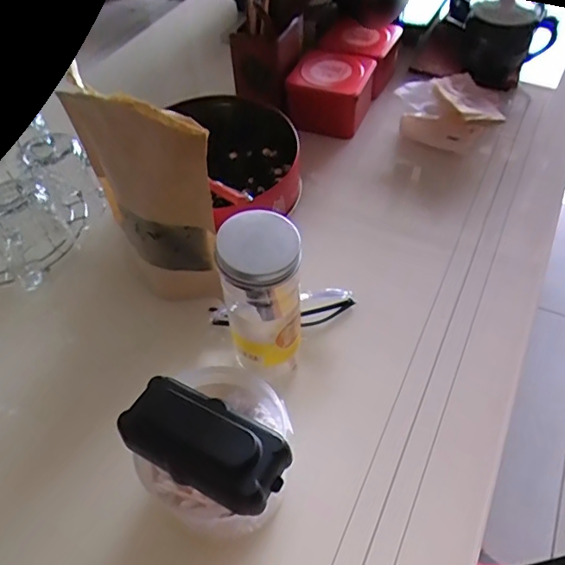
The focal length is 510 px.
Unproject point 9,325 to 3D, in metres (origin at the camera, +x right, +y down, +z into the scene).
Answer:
(-0.279, 0.044, 0.516)

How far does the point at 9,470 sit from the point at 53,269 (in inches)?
7.75

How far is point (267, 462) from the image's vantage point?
0.295 metres

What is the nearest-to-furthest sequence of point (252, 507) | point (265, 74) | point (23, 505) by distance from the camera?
1. point (252, 507)
2. point (23, 505)
3. point (265, 74)

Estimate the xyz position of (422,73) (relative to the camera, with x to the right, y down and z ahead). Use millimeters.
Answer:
(194, -292, 705)

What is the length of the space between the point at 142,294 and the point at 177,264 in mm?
80

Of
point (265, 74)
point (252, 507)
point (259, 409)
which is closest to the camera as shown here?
point (252, 507)

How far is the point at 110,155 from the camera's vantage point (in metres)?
0.398

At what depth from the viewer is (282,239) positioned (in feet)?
1.135

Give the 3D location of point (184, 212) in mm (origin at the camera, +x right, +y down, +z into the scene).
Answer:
(-78, -56, 403)

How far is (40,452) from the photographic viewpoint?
1.666ft

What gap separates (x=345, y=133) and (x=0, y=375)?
476 millimetres

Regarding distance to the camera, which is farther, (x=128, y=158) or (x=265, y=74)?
(x=265, y=74)

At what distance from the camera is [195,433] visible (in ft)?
1.002

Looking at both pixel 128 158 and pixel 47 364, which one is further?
pixel 47 364

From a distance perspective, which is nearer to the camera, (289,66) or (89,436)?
(89,436)

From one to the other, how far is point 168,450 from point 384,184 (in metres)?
0.533

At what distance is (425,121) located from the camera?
0.612 m

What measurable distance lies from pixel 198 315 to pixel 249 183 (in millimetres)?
166

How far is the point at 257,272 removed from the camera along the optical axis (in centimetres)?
32.9

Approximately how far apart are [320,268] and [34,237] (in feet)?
1.517

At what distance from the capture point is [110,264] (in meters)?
0.521

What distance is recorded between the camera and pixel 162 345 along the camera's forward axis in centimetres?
52.0
